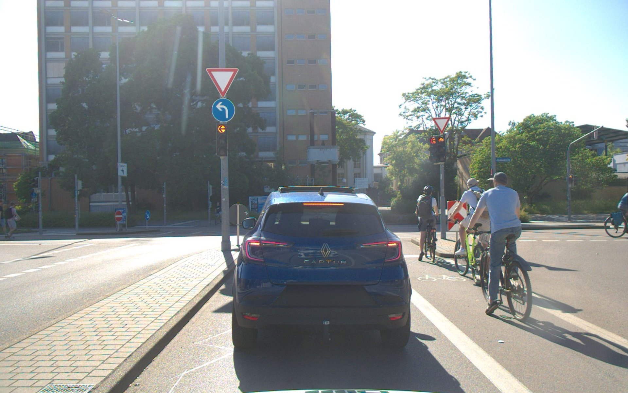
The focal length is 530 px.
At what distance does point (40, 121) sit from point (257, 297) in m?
83.8

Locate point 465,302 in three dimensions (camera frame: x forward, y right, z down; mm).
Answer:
(7686, 2124, 1514)

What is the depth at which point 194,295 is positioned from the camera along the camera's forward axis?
7.52m

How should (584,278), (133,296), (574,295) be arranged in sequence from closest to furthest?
(133,296), (574,295), (584,278)

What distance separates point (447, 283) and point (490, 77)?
18497 millimetres

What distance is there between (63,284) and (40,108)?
78.2m

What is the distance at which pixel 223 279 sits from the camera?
9010 mm

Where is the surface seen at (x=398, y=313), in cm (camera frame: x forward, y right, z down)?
(498, 75, 108)

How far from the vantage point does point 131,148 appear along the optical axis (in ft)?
157

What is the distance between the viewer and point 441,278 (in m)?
9.87

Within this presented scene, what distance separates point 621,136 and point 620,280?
7404 centimetres

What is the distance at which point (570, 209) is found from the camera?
126 ft

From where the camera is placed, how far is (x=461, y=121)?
6612cm

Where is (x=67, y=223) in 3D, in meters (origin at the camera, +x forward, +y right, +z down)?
(46.44, -22.12, 2.50)

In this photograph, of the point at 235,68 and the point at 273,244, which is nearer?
the point at 273,244

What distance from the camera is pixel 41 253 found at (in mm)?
16516

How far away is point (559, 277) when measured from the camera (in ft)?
32.8

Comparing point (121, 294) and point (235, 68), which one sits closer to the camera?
point (121, 294)

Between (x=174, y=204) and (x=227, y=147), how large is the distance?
568 inches

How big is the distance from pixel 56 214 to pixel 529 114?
162 ft

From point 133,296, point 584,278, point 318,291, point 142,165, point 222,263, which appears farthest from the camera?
point 142,165

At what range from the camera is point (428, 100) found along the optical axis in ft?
241

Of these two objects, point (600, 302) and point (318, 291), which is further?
point (600, 302)
